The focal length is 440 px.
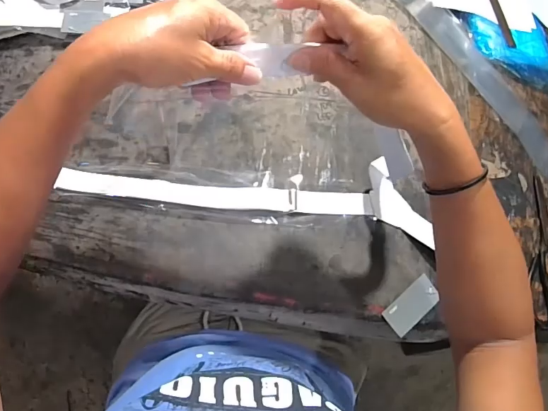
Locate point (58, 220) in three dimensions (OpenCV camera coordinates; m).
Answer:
(-0.260, 0.023, 0.483)

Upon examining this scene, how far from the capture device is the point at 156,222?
499 millimetres

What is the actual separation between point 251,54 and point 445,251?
0.229 metres

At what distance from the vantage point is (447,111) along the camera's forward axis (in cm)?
29.6

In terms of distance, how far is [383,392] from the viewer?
1166mm

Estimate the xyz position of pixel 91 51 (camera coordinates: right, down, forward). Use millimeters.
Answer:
(-113, -96, 243)

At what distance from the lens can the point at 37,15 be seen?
1.704 feet

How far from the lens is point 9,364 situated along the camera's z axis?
108.3cm

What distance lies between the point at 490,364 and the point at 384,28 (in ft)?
0.881

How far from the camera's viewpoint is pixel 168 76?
275 millimetres

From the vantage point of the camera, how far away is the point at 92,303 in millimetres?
1147

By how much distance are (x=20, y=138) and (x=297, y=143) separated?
0.370m

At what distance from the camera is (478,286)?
325 millimetres

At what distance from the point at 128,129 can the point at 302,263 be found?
275 millimetres

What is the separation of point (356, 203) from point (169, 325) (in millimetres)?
294

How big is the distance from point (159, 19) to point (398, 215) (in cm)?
38.1

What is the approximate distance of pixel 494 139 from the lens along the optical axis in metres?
0.593

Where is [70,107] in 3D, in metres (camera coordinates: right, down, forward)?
(-0.130, -0.062, 0.252)
